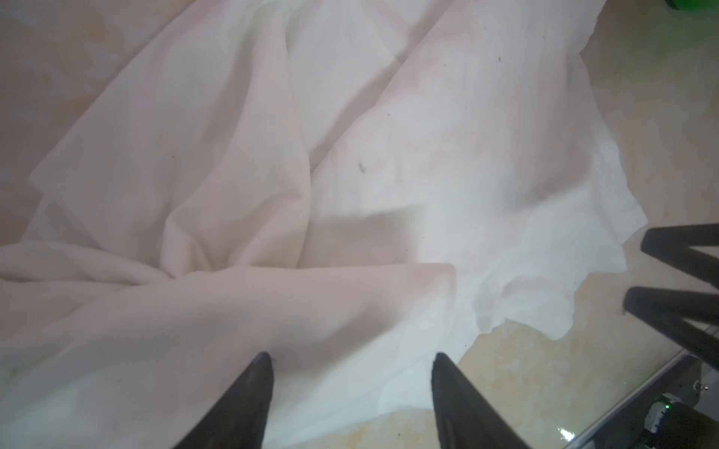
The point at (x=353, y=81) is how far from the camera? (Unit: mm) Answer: 149 millimetres
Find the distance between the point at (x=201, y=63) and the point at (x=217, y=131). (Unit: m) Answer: 0.032 metres
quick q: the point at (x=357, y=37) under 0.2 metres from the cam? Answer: yes
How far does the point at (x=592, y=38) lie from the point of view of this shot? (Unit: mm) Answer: 208 millimetres
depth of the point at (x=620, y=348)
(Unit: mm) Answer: 290 millimetres
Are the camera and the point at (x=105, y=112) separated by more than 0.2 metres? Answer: no
